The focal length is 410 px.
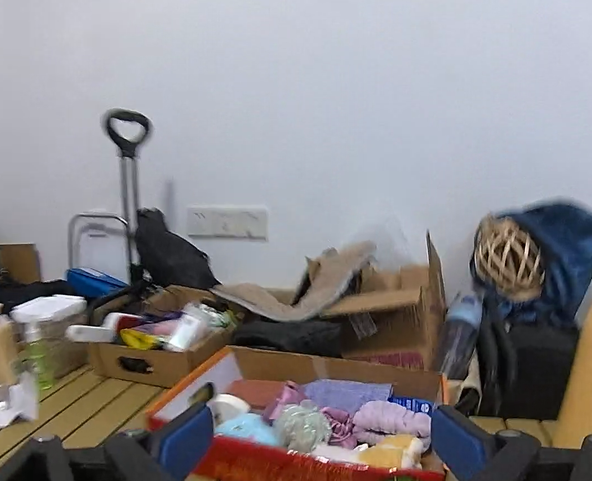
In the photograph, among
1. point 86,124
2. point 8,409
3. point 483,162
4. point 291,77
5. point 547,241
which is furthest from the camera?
point 86,124

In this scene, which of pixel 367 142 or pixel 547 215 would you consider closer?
pixel 547 215

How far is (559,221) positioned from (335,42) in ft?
2.502

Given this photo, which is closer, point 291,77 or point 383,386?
point 383,386

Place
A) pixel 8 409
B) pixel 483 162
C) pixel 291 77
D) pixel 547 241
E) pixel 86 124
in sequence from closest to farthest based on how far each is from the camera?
pixel 8 409, pixel 547 241, pixel 483 162, pixel 291 77, pixel 86 124

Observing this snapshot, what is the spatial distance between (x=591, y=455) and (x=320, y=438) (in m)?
0.392

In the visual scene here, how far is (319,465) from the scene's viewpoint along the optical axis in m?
0.347

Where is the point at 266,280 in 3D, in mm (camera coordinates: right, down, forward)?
(-89, 117, 1217)

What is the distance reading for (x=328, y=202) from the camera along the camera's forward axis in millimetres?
1144

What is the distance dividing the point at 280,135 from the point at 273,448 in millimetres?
938

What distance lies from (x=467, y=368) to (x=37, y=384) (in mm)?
758

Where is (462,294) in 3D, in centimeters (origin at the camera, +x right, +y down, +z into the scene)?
(32.4, 9.9, 75.5)

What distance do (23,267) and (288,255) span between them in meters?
1.110

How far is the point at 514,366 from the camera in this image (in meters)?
0.527

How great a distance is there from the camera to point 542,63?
3.083ft

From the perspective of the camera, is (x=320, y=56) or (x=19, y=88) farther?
(x=19, y=88)

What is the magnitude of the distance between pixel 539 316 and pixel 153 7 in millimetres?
1483

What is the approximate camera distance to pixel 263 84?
114.9 cm

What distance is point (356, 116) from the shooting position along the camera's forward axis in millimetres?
1096

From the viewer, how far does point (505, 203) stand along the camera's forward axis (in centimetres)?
101.5

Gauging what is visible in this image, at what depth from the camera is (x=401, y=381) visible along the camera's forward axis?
546 mm

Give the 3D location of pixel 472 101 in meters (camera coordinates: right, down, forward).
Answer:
(0.466, -0.398, 1.009)

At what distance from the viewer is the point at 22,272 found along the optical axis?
1.413 meters
